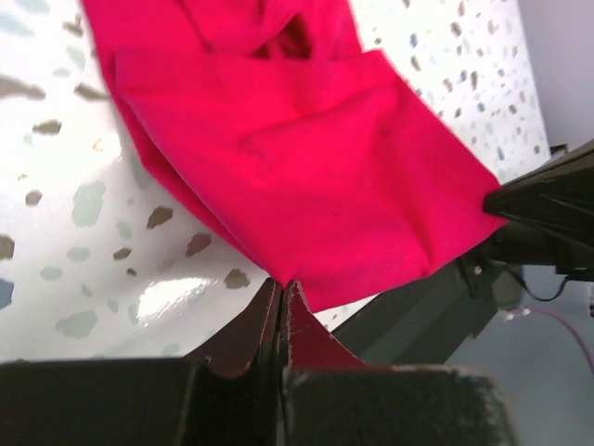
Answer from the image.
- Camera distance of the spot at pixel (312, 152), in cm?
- 25.7 cm.
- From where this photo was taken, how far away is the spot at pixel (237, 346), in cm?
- 8.1 cm.
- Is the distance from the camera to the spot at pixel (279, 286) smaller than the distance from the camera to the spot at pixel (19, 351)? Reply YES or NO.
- YES.
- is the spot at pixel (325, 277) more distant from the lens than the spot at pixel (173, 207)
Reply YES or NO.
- NO.
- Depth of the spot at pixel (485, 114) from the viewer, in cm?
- 47.9 cm.
